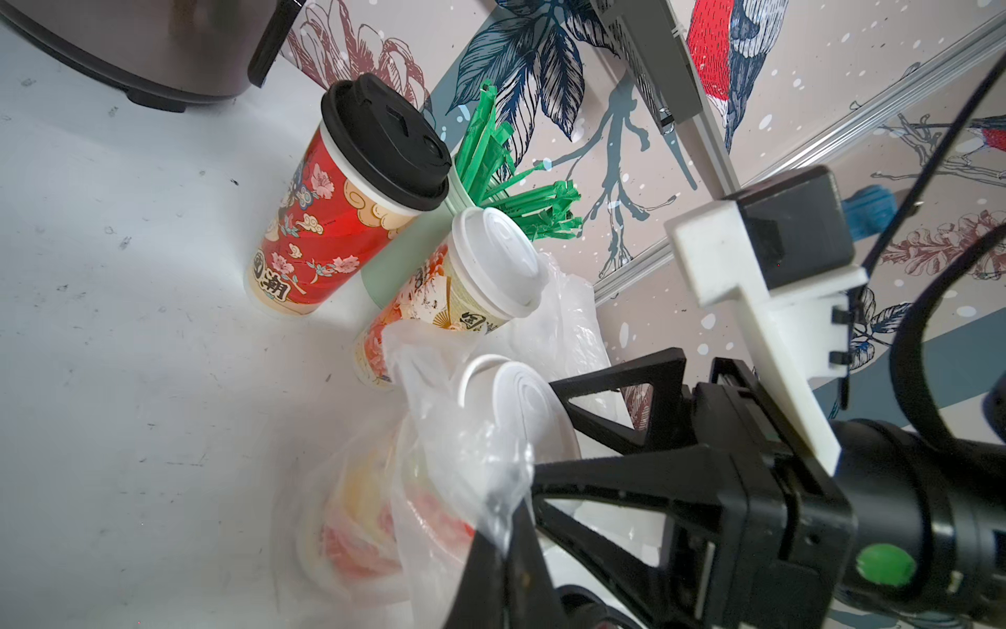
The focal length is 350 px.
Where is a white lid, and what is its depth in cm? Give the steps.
Pixel: (498, 256)
Endpoints: (454, 217), (539, 302)
Size in pixels = √((539 − 454)² + (302 − 217)²) = 120 px
True size ≈ 8.3 cm
Depth = focal length × true size / size in pixels = 350 × 8.3 / 120 = 24.2 cm
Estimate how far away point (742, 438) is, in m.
0.125
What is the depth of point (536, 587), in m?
0.064
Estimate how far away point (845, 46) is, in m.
0.636
